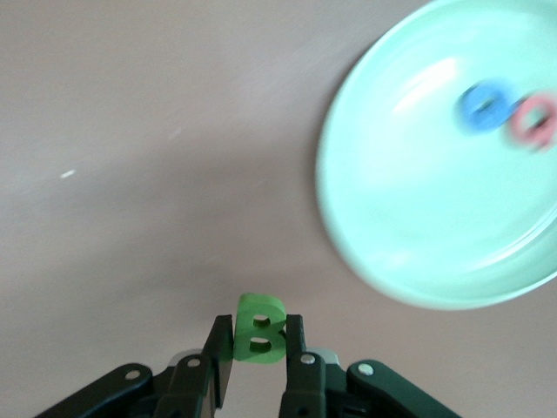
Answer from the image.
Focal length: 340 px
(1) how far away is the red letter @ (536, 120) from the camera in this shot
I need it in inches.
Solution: approx. 8.6 in
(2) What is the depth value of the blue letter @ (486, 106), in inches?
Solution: approx. 8.5 in
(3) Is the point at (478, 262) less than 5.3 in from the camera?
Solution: no
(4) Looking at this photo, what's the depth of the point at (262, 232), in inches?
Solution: approx. 9.6 in
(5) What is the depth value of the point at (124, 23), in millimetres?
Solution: approx. 207 mm
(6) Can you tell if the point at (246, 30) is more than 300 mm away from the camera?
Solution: no
